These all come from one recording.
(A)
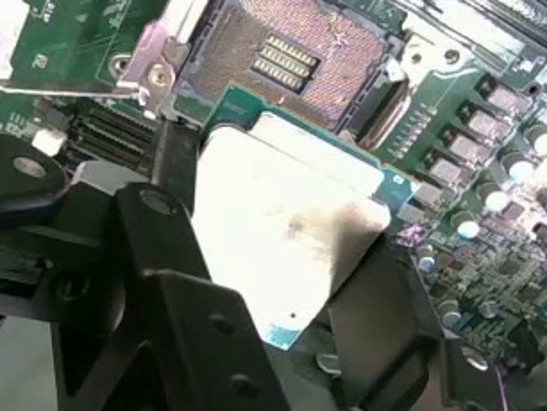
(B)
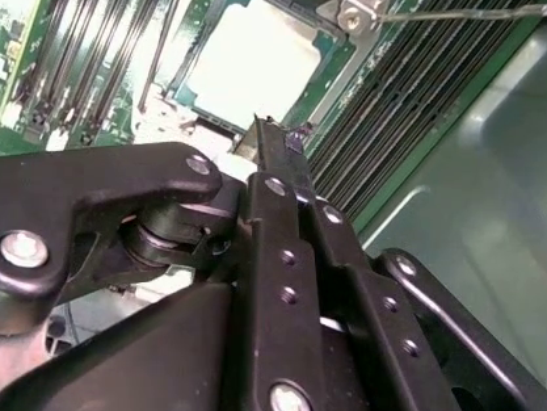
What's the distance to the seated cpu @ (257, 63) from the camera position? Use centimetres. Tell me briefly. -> The depth of the seated cpu @ (257, 63) is 19.9 cm.
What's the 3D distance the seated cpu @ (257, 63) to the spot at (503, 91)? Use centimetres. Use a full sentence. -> Between the seated cpu @ (257, 63) and the spot at (503, 91), the distance is 10.3 cm.
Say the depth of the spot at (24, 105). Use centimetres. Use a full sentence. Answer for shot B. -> Relative to the camera, the spot at (24, 105) sits at a depth of 19.6 cm.
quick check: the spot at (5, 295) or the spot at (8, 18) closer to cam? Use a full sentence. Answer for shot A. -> Of the spot at (5, 295) and the spot at (8, 18), the one in front from the camera's view is the spot at (5, 295).
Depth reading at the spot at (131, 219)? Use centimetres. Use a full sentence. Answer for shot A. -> From the lens, the spot at (131, 219) is about 10.3 cm away.
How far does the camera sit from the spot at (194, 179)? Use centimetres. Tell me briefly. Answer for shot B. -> The spot at (194, 179) is at a depth of 10.8 cm.
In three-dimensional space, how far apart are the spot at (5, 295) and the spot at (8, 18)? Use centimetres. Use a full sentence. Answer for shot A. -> Measured in 3D, the distance from the spot at (5, 295) to the spot at (8, 18) is 10.5 cm.
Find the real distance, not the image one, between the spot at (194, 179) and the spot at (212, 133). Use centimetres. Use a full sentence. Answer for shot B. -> A string stretched from the spot at (194, 179) to the spot at (212, 133) would measure 11.4 cm.
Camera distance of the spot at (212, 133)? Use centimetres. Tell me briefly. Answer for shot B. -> The spot at (212, 133) sits 21.8 cm from the camera.
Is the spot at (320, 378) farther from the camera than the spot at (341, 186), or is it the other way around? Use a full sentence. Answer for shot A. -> When the spot at (320, 378) and the spot at (341, 186) are compared by camera distance, the farther is the spot at (320, 378).
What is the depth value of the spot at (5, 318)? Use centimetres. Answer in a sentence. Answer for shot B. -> The distance from the camera to the spot at (5, 318) comes out to 6.5 cm.
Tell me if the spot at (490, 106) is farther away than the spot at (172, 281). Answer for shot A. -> yes
